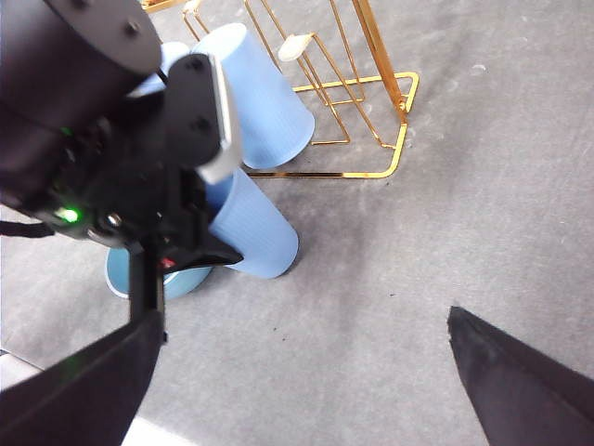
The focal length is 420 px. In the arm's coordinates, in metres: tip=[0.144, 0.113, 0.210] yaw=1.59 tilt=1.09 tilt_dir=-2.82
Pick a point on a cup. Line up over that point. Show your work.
Cup: pixel (254, 231)
Where the gripper would land: (461, 433)
Gap right in the picture ≈ -0.101 m
Gap up in the picture ≈ 0.128 m
Picture right, in the arm's axes = (cos(yaw), sin(yaw)) = (cos(1.59), sin(1.59)) = (-0.019, 1.000)
Picture up, in the arm's axes = (-sin(yaw), cos(yaw)) = (-1.000, -0.019)
Move = gap right * picture right + gap up * picture up = -0.101 * (-0.019, 1.000) + 0.128 * (-1.000, -0.019) = (-0.126, -0.103) m
Target = tip + move = (0.144, 0.113) + (-0.126, -0.103) = (0.018, 0.010) m
Length of the move = sqrt((-0.126)^2 + (-0.103)^2) = 0.163 m
Lined up before moving (within 0.02 m)? 0.163 >= 0.02, so no
